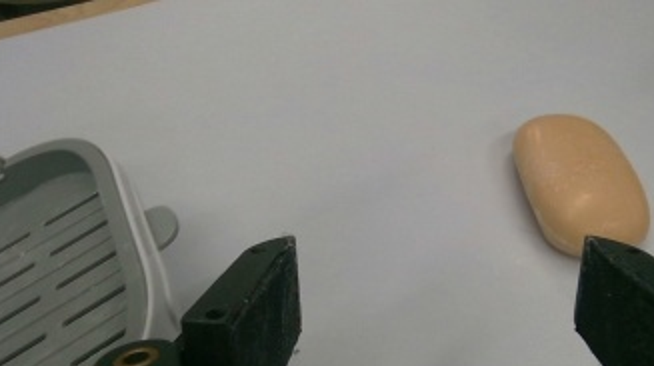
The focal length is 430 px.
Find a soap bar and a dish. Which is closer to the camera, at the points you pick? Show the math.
Soap bar: at (581, 183), depth: about 20.3 cm
Dish: at (49, 291), depth: about 15.0 cm
Compare the depths: 15.0 < 20.3
Closer to the camera: dish
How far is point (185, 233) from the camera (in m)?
0.208
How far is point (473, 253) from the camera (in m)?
0.206
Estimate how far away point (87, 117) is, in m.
0.256
